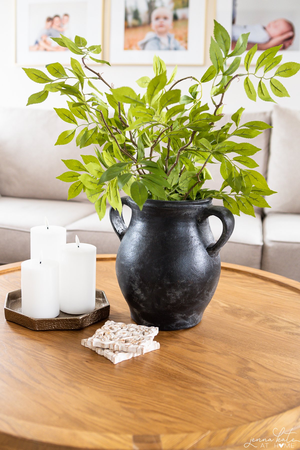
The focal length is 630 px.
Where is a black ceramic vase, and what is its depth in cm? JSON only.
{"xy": [169, 259], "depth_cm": 119.0}
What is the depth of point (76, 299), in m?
1.264
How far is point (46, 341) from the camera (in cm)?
118.6
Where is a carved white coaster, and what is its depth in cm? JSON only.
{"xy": [122, 341], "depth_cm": 115.7}
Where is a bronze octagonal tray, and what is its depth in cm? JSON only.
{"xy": [60, 319], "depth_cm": 122.2}
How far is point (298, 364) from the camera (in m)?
1.138
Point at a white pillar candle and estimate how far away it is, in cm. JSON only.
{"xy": [77, 277], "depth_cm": 125.7}
